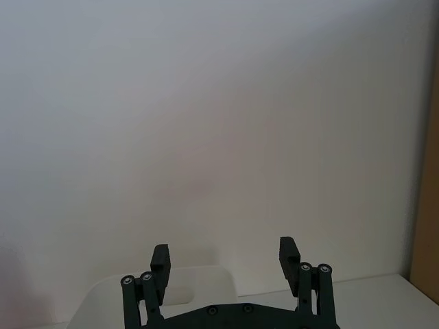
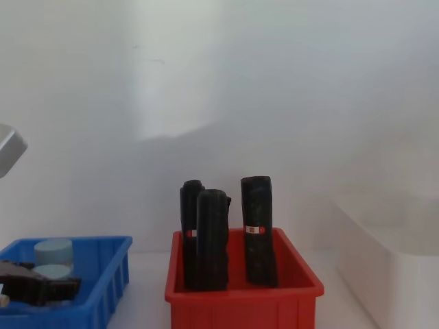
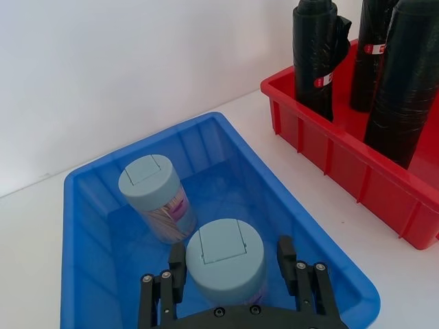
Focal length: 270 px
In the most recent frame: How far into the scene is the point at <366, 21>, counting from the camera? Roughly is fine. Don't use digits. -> two hundred seventy-eight millimetres
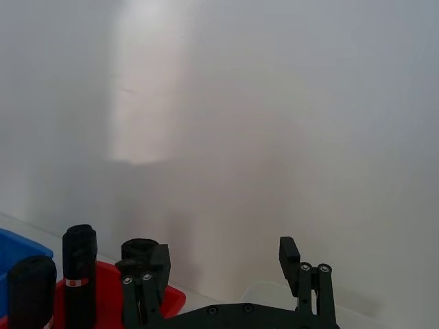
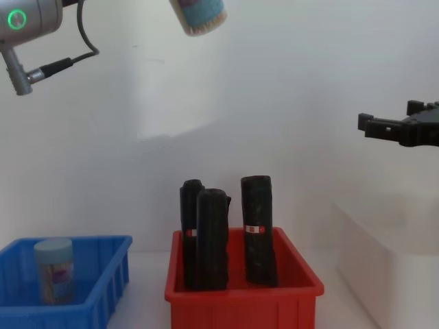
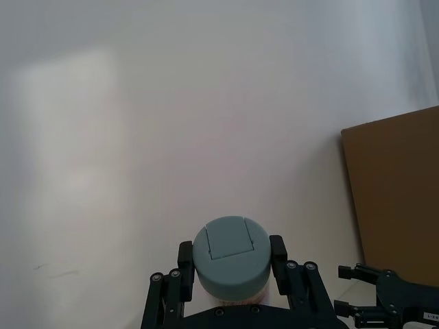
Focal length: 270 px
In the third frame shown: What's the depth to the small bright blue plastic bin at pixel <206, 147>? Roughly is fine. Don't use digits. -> three hundred sixteen millimetres
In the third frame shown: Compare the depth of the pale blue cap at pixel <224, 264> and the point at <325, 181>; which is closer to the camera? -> the pale blue cap at pixel <224, 264>
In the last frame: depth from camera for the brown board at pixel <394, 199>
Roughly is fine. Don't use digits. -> seven hundred ninety-two millimetres
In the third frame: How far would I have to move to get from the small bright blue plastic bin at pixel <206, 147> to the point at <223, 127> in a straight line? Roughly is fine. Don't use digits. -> forty-six millimetres
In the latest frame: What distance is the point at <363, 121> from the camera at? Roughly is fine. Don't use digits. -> one thousand fifty millimetres
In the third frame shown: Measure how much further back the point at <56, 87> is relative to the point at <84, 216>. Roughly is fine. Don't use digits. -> eighty-three millimetres
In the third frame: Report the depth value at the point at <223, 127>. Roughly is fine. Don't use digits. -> two hundred seventy-eight millimetres
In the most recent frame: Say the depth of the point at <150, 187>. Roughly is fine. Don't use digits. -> five hundred twenty millimetres
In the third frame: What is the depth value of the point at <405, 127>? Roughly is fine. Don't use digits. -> two hundred twenty millimetres
